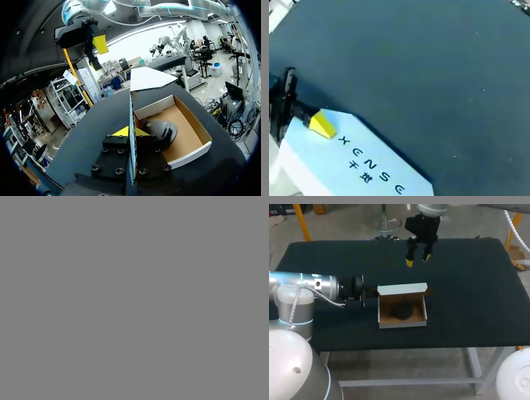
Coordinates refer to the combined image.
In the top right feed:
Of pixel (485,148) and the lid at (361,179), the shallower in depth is the lid at (361,179).
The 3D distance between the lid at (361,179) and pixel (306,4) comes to 59.9 cm.
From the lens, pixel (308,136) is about 21.7 cm away.
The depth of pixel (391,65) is 36.1 cm.
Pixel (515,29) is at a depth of 33.3 cm.
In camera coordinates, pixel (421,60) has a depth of 35.1 cm.
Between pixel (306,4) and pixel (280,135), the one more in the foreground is pixel (280,135).
